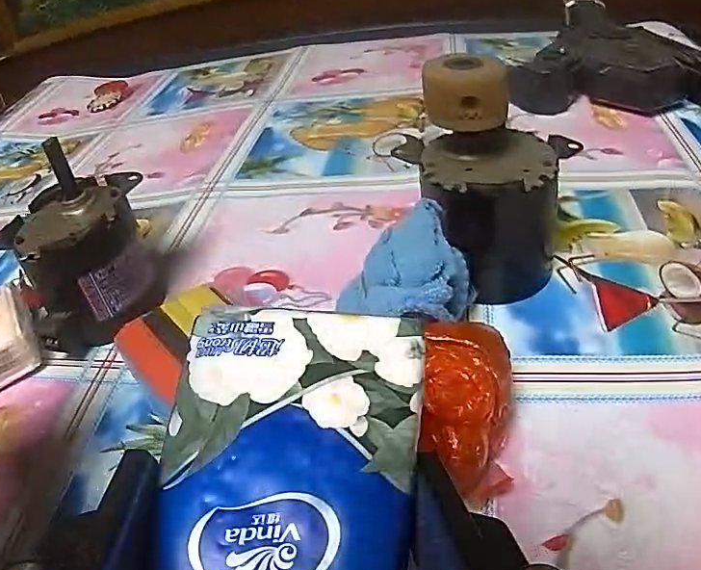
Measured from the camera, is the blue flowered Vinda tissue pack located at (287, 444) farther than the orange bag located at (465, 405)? nope
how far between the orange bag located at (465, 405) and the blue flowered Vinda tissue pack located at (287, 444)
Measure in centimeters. Approximately 7.5 centimeters.
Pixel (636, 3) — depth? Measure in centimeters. Looks like 104.1 centimeters.
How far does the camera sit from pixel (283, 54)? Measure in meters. 0.579 meters from the camera.
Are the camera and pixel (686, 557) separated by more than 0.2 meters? nope
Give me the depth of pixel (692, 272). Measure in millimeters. Depth: 240 millimeters.
